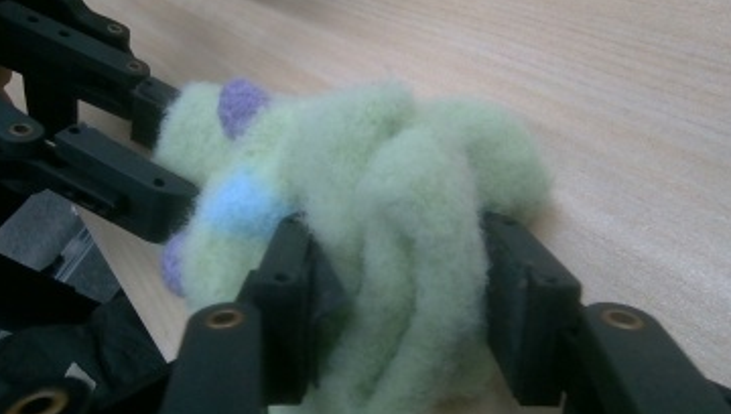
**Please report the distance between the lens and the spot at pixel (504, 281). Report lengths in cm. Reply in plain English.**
The distance between the camera and the spot at pixel (504, 281) comes out to 7.5 cm.

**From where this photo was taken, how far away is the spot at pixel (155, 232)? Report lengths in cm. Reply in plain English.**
From the viewpoint of this photo, the spot at pixel (155, 232) is 11.6 cm away.

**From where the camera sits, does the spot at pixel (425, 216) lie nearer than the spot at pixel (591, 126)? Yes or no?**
yes

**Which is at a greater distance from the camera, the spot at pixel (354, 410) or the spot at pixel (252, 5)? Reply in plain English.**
Depth comparison of the spot at pixel (354, 410) and the spot at pixel (252, 5): the farther is the spot at pixel (252, 5).

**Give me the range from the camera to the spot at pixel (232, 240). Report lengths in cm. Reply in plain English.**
In camera coordinates, the spot at pixel (232, 240) has a depth of 9.3 cm.

